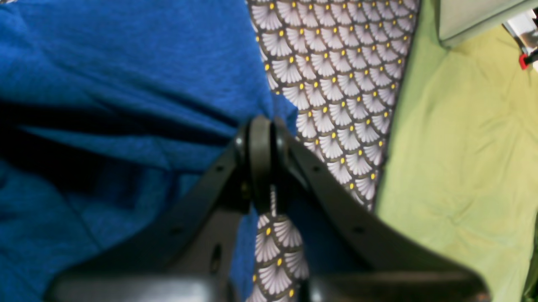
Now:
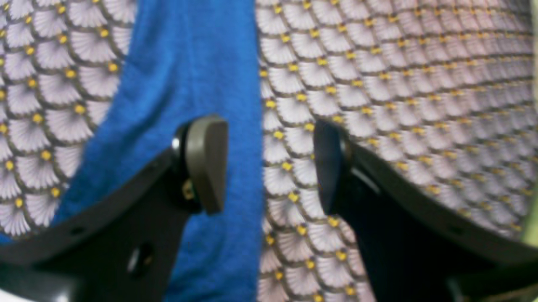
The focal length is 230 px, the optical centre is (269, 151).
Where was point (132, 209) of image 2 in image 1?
on the gripper
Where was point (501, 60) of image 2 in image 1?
out of view
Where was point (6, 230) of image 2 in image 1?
out of view
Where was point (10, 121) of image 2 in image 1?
out of view
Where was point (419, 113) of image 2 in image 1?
out of view
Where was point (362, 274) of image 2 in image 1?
[304, 52]
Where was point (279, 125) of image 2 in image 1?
out of view
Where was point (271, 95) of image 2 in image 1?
out of view
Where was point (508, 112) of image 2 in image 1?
out of view
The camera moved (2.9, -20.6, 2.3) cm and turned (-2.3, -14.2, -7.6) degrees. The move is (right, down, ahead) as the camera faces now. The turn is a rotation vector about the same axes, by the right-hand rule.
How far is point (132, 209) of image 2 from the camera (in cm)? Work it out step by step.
In image 1: it moves with the camera, so can't triangulate
Estimated depth ≈ 6.1 cm
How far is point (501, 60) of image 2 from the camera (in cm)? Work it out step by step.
In image 1: out of view, so can't triangulate
Estimated depth ≈ 24.7 cm
